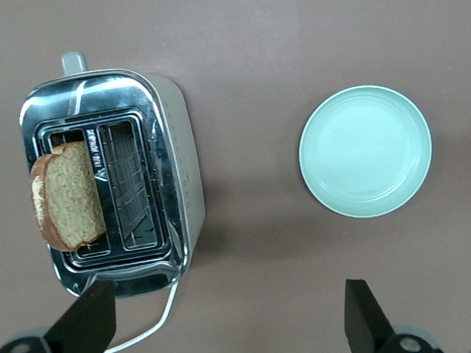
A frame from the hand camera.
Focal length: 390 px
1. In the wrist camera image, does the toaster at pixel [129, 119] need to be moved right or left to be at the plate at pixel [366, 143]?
right
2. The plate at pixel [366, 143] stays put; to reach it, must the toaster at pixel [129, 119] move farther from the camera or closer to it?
farther
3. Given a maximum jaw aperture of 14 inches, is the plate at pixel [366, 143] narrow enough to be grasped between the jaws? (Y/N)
Y.
